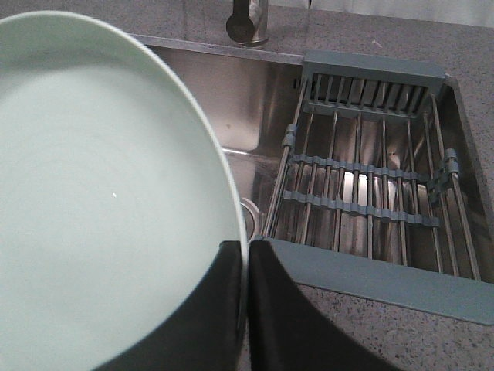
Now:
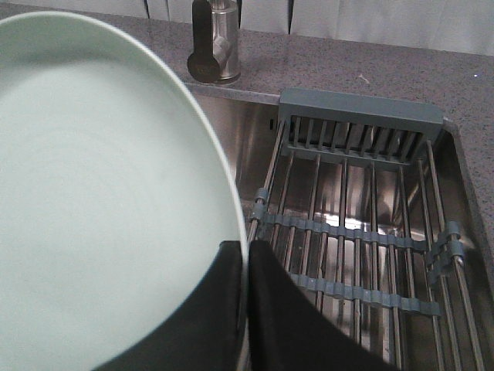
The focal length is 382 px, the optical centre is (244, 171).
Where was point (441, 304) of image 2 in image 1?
[441, 218]
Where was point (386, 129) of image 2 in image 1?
[396, 85]
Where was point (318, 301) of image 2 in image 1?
[337, 216]
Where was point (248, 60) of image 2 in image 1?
[274, 29]
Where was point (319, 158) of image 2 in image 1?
[337, 113]
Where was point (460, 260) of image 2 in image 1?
[456, 176]
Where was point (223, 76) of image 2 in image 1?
[253, 40]
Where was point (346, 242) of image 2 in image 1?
[361, 175]
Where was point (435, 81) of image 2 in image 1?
[439, 46]
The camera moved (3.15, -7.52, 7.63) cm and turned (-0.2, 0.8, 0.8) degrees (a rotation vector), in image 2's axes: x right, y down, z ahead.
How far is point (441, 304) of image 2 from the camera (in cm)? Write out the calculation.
Same point in image 1: (441, 218)
Lens distortion: small
Corrected for the turn = (441, 218) rotated by (0.2, -0.8, -0.8) degrees = (435, 214)
Shift in y = 214 − 304 = -90 px
Pixels from centre = 214 − 171 = 43 px
Depth = (focal length × move down − pixels from centre × move ahead) / shift = (382 × (-7.52) − 43 × 7.63) / (-90) = (-2872.64 − 328.09) / (-90) = -3200.73 / (-90) = 35.6 cm
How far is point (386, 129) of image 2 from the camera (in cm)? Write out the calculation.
Same point in image 1: (396, 85)
Lens distortion: small
Corrected for the turn = (396, 85) rotated by (0.2, -0.8, -0.8) degrees = (389, 82)
Shift in y = 82 − 129 = -47 px
Pixels from centre = 82 − 171 = -89 px
Depth = (focal length × move down − pixels from centre × move ahead) / shift = (382 × (-7.52) − (-89) × 7.63) / (-47) = (-2872.64 − (-679.07)) / (-47) = -2193.57 / (-47) = 46.7 cm
